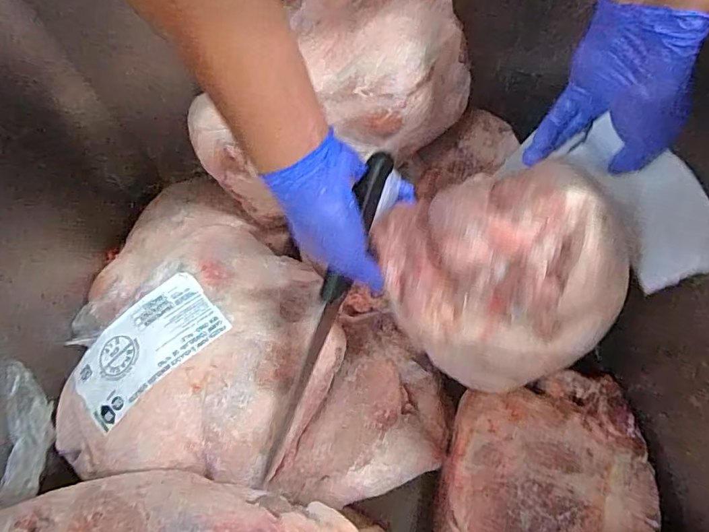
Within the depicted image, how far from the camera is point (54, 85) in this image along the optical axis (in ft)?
1.819

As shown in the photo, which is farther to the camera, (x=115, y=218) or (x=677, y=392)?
(x=115, y=218)

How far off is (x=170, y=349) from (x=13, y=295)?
0.741ft

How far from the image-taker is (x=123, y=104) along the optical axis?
0.662 m

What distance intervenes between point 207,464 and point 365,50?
414 mm

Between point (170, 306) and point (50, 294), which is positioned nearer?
point (170, 306)

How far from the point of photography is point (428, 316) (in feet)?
1.414

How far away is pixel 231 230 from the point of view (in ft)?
1.918

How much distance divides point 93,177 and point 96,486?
392mm

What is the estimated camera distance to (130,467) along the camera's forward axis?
0.475 metres

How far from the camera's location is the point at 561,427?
0.529 m

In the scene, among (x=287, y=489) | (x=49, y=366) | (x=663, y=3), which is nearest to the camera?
(x=663, y=3)

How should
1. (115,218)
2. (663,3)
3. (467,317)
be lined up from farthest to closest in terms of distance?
(115,218)
(467,317)
(663,3)

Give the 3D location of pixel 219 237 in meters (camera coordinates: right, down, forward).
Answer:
(-0.155, -0.033, 0.572)

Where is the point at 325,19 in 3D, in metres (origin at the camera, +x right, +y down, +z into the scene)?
(-0.026, -0.221, 0.444)

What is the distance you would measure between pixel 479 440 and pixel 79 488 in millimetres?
384

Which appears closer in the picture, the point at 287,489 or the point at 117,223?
the point at 287,489

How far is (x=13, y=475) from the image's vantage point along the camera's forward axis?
0.474 m

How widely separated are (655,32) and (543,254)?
6.24 inches

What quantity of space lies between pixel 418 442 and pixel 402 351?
0.096 meters

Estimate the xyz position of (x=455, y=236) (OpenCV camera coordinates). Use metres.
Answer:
(0.079, -0.023, 0.388)

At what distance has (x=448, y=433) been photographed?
1.840 feet

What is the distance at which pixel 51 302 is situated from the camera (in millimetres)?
607
